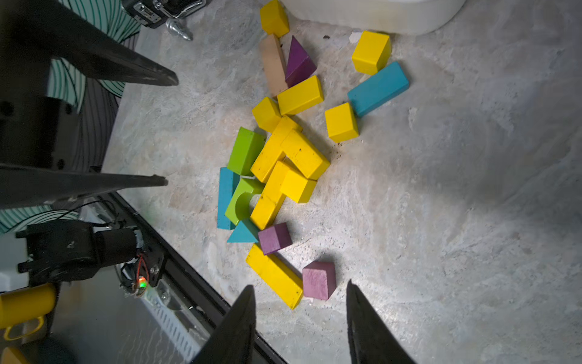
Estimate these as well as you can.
Input: wrist view, fingers at the white plastic tub seen at (405, 17), up or down?
Output: up
Input: Test item: indicate whether the small yellow block seen at (372, 52) is located left or right of the gripper.
Output: right
Input: wrist view, fingers at the small yellow block seen at (372, 52), up or down?
Output: up
Input: The white plastic tub seen at (405, 17): left or right of the hand?
Output: right
